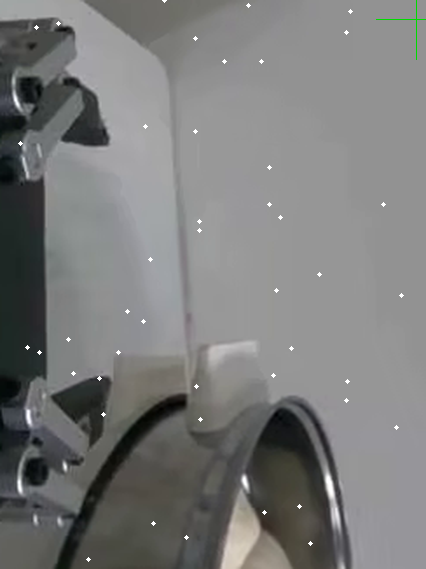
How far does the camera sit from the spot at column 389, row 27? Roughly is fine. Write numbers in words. sixty-three centimetres
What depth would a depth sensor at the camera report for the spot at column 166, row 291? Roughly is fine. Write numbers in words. sixty-eight centimetres
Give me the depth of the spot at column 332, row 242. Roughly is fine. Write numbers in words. sixty-six centimetres
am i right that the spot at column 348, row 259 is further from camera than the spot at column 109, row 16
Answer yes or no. no
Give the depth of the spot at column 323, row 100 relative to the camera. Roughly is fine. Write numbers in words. sixty-six centimetres
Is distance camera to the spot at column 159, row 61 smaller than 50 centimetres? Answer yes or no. no
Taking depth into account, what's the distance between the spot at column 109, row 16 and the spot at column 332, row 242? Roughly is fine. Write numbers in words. forty-four centimetres
